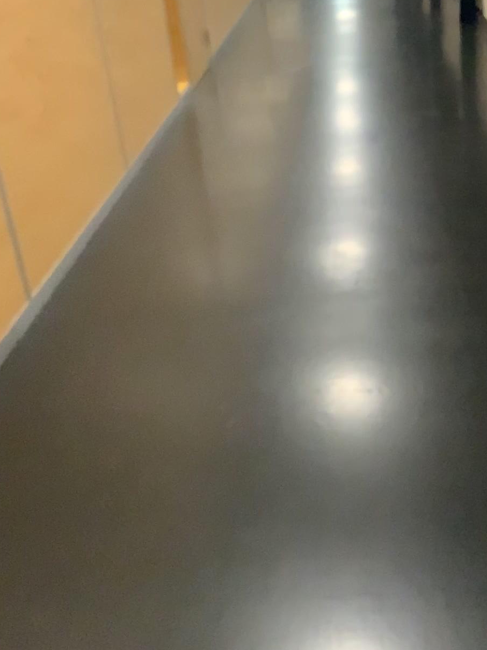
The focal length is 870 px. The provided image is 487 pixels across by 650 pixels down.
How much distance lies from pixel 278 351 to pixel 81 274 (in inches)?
45.4

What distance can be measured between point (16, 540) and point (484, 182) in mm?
2772

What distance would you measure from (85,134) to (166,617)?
9.03ft

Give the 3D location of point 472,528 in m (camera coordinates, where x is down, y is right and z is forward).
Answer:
(0.47, 0.53, 2.04)

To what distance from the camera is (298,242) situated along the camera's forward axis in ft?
12.0

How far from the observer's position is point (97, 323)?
3259 millimetres

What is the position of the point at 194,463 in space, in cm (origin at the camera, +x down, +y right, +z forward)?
(38, -13, 241)

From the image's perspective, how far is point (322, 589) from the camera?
1.94 m

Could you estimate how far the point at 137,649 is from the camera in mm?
1865

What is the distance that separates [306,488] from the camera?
2253 millimetres

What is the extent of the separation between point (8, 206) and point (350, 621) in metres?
2.04

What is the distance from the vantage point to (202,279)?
11.4 feet

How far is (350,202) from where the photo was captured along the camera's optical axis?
4009mm

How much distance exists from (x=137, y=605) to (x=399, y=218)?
228cm

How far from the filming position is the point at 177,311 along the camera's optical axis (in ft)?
10.7

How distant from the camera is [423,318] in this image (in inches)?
116

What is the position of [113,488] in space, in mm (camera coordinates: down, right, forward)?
(431, -345, 2360)
